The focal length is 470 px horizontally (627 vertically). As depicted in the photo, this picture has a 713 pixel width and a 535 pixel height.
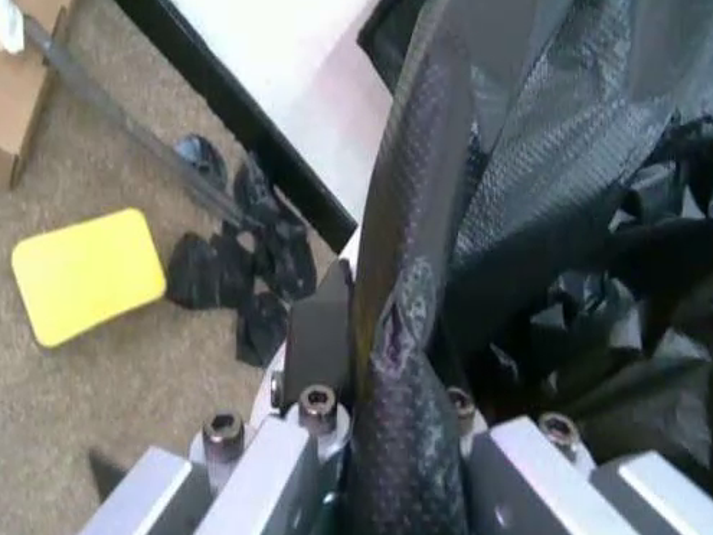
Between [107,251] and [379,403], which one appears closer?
[379,403]

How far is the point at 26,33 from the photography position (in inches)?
13.66

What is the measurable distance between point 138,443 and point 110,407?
35mm

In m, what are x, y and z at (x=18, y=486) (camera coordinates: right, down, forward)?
(-0.259, 0.126, 0.329)

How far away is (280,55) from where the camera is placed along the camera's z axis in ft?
1.524

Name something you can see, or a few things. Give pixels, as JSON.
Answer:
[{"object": "garbage bag", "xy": [579, 114]}]

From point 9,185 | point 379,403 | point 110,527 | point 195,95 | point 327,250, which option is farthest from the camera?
point 327,250

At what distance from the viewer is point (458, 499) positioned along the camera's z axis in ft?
0.273

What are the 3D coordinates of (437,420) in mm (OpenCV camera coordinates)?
(15, 21, 86)

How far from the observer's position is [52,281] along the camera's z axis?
1.196 ft

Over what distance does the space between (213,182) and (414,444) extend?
462 millimetres

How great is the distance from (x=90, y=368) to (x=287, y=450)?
380mm

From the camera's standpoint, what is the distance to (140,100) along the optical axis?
46.6 centimetres

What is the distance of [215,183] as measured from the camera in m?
0.505

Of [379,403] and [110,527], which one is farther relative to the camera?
[379,403]

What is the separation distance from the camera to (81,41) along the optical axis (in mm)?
436

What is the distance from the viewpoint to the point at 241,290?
504 millimetres

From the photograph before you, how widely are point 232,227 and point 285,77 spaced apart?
134 millimetres
